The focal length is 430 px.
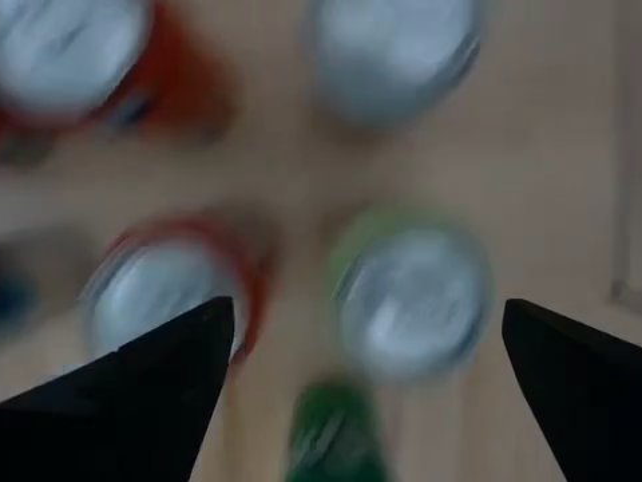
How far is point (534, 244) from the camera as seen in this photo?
26.7 cm

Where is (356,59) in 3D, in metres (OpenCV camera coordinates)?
(0.011, -0.058, 0.139)

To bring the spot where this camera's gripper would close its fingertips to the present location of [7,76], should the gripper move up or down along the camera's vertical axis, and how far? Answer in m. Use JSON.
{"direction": "up", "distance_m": 0.071}

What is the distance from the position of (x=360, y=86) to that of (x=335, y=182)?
0.122 m

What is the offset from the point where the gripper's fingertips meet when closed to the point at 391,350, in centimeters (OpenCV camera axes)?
(1.1, 1.7, 3.9)

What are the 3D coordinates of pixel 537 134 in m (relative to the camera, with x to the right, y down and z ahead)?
(0.131, -0.065, 0.258)

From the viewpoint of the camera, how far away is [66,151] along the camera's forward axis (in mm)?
259

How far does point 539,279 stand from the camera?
0.885 ft

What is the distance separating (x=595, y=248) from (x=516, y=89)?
0.366 feet

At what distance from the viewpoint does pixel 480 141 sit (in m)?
0.259

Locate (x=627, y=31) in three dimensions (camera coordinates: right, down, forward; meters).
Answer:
(0.185, -0.126, 0.253)

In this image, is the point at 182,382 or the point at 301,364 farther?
the point at 301,364

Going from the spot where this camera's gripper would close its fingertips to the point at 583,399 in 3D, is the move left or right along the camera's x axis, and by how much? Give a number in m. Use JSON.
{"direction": "right", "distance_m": 0.035}

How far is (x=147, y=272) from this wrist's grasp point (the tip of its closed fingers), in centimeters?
8.0

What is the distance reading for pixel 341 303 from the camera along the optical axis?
148 millimetres

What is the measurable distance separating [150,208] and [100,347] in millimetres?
131

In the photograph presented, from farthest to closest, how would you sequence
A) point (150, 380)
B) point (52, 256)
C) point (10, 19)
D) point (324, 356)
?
point (324, 356) > point (52, 256) > point (10, 19) > point (150, 380)

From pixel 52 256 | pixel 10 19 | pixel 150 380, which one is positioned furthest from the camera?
pixel 52 256

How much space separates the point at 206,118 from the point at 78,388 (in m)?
0.190

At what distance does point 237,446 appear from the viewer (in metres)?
0.327

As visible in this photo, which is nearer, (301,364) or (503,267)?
(503,267)

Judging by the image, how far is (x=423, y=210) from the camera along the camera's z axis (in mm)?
264

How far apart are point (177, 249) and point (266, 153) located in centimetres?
12.8

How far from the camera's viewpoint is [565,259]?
0.268 m

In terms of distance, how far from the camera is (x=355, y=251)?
15.8 cm

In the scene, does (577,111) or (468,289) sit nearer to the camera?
(468,289)

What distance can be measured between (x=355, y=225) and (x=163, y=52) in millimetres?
148
